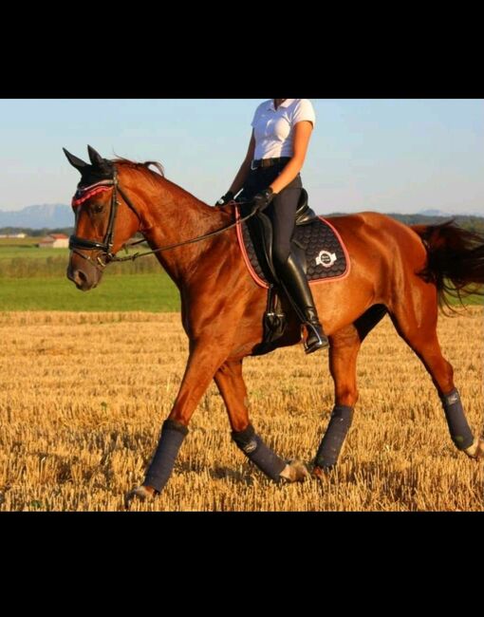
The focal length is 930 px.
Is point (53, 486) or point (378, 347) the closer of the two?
point (53, 486)

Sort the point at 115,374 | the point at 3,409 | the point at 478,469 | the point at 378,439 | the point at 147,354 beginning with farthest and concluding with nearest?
the point at 147,354
the point at 115,374
the point at 3,409
the point at 378,439
the point at 478,469

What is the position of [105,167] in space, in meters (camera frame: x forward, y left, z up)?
(6.59, 0.97, 1.00)

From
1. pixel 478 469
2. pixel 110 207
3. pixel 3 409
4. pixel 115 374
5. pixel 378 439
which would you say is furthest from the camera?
pixel 115 374

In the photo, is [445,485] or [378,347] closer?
[445,485]

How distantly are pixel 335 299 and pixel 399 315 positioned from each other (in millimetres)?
848

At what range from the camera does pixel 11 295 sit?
37.9 m

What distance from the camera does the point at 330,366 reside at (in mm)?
8250

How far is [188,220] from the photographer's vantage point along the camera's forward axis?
23.0ft

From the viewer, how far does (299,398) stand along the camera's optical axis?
11984 mm

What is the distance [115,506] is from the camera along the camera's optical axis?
21.9 feet

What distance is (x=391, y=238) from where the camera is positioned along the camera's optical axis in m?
8.12

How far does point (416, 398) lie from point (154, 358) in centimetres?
676

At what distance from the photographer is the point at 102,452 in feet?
29.0

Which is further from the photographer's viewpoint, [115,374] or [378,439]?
[115,374]

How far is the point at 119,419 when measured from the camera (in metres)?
11.0

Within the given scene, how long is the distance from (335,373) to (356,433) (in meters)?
1.59

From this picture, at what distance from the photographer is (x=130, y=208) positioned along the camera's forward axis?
675cm

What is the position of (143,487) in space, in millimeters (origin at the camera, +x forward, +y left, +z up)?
(6504, 689, -1255)

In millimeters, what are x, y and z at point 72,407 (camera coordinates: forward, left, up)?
(11352, 2074, -1214)

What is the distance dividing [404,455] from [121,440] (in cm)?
292

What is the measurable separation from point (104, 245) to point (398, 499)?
9.50ft

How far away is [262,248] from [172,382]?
23.9 feet
